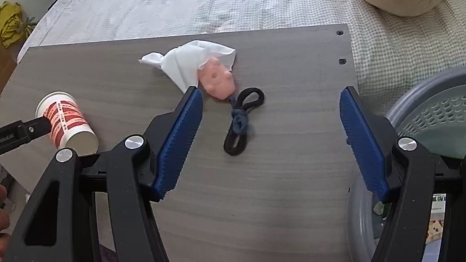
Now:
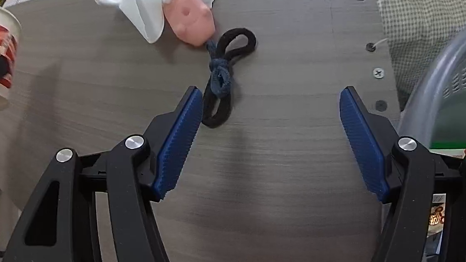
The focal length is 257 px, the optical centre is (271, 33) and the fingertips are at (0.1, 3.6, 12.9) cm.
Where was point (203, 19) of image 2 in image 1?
[226, 81]
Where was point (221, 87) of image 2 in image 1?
[240, 129]
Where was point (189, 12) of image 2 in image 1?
[216, 76]
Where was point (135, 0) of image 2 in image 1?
[176, 66]
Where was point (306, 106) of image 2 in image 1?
[300, 141]
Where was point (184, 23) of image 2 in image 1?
[213, 84]
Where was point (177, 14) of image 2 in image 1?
[208, 77]
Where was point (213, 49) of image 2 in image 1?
[234, 102]
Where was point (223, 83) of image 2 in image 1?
[241, 126]
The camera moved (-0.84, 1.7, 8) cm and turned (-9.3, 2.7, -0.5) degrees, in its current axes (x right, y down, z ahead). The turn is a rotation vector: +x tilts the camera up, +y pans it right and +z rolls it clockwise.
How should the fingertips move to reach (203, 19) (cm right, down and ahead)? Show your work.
Match in image 1: (226, 81)
Lens distortion: too large to triangulate
Estimated depth ≈ 18.8 cm
Right of the camera = (x − centre x) × depth / focal length = (203 − 271) × 18.8 / 257 = -5.0 cm
Down from the camera = (y − centre y) × depth / focal length = (19 − 33) × 18.8 / 257 = -1.0 cm
Offset = (right, down, depth) − fingertips = (-5.0, -1.0, 18.8) − (0.1, 3.6, 12.9) = (-5.1, -4.6, 5.9) cm
If I closed now, would that point be between the fingertips? no
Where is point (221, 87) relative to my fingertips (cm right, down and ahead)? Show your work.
Match in image 1: (240, 129)
Lens distortion: small
With the camera's turn undone = (240, 129) rotated by (9.3, -2.7, 0.5) degrees = (229, 84)
Parallax in x = 229 − 221 = 8 px, too small to triangulate
Estimated depth ≈ 16.2 cm
Right of the camera = (x − centre x) × depth / focal length = (221 − 271) × 16.2 / 257 = -3.2 cm
Down from the camera = (y − centre y) × depth / focal length = (87 − 33) × 16.2 / 257 = 3.4 cm
Offset = (right, down, depth) − fingertips = (-3.2, 3.4, 16.2) − (0.1, 3.6, 12.9) = (-3.3, -0.2, 3.3) cm
If I closed now, would that point be between the fingertips? no
